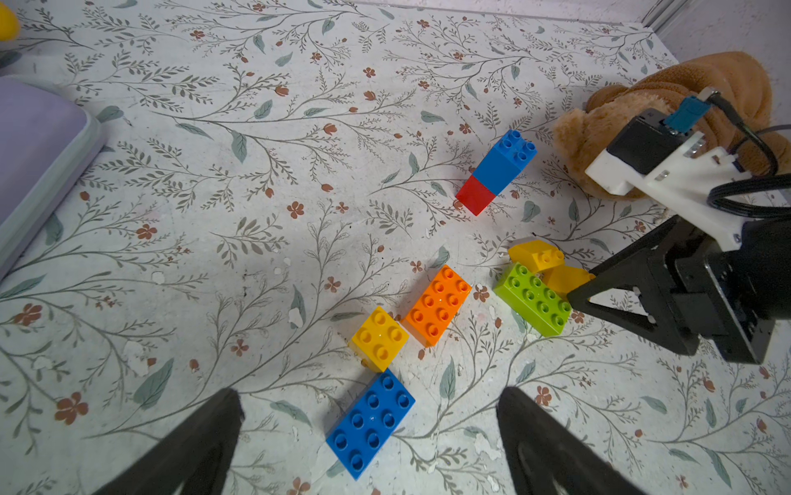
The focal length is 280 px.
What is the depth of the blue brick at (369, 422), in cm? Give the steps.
Physical size ≈ 3.3 cm
Endpoints: (351, 407), (388, 438)
Apparent size = sqrt((388 - 351)^2 + (438 - 407)^2) = 48 px
Depth = focal length * physical size / apparent size = 280 * 3.3 / 48 = 19.2 cm
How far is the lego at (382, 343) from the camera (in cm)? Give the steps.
Physical size ≈ 3.2 cm
Endpoints: (360, 327), (397, 354)
Apparent size = sqrt((397 - 360)^2 + (354 - 327)^2) = 46 px
Depth = focal length * physical size / apparent size = 280 * 3.2 / 46 = 19.5 cm
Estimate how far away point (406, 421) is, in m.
0.218
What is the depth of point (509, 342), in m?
0.252
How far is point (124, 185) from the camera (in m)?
0.251
